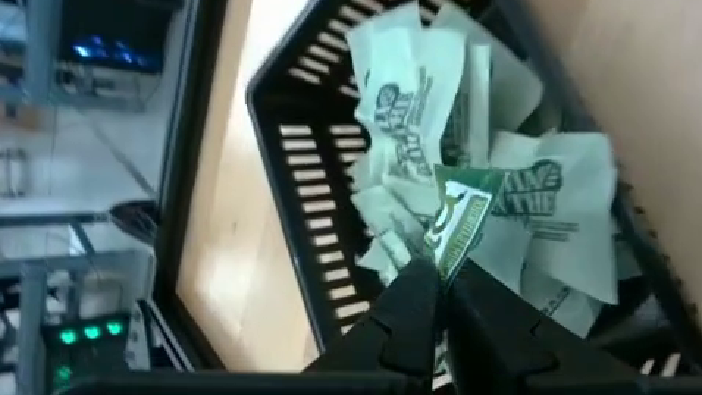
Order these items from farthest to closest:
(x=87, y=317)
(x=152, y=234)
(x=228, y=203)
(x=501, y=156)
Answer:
(x=87, y=317) → (x=152, y=234) → (x=228, y=203) → (x=501, y=156)

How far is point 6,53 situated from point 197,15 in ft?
9.090

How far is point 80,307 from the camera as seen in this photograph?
10.292 ft

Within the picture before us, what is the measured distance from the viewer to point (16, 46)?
2490mm

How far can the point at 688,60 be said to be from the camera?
125 millimetres

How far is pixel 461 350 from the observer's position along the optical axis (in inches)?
3.25

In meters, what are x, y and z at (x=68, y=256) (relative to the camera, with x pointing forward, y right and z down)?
(2.913, -1.675, 0.349)

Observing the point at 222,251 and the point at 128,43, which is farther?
the point at 128,43

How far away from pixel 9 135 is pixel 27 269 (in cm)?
127.4

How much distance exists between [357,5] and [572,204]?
0.104 metres

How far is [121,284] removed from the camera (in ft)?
10.543

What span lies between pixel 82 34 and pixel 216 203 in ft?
7.694

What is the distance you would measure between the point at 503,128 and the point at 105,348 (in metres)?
3.493

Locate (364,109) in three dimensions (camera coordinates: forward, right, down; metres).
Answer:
(0.167, 0.005, -0.031)

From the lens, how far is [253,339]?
305 millimetres

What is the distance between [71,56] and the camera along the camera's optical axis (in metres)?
2.286

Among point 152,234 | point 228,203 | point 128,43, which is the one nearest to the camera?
point 228,203

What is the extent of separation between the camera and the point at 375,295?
17.8 cm

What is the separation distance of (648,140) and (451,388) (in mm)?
108

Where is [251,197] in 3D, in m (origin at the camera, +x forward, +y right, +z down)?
(0.301, -0.061, 0.000)

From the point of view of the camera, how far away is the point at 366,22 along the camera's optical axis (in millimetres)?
162

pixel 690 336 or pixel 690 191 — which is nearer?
pixel 690 336
